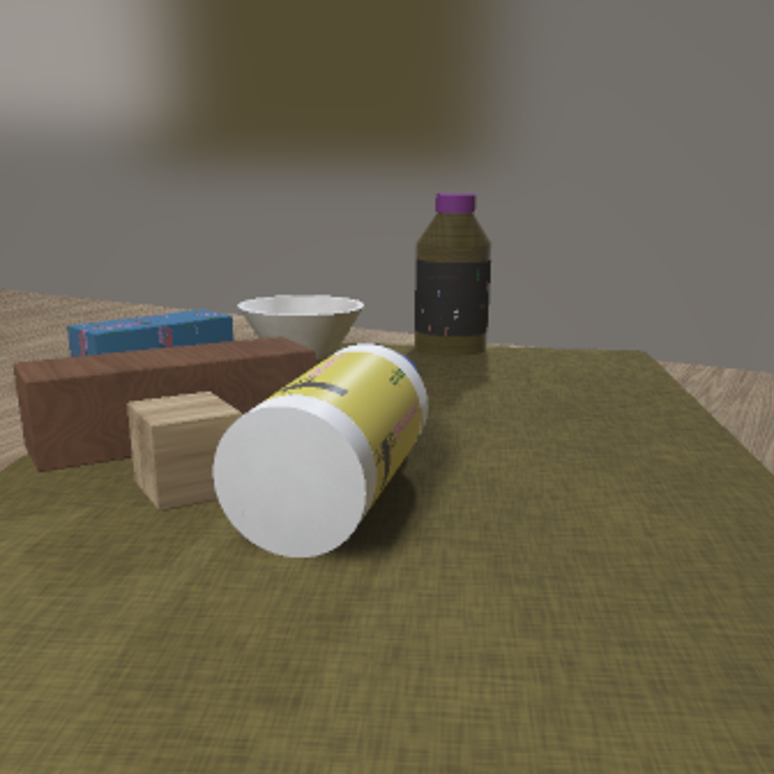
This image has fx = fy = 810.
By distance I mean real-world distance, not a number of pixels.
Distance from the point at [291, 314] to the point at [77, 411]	22.7 cm
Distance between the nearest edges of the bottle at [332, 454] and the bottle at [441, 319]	19.9 cm
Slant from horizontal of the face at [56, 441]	90 deg
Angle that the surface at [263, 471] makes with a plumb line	0 deg
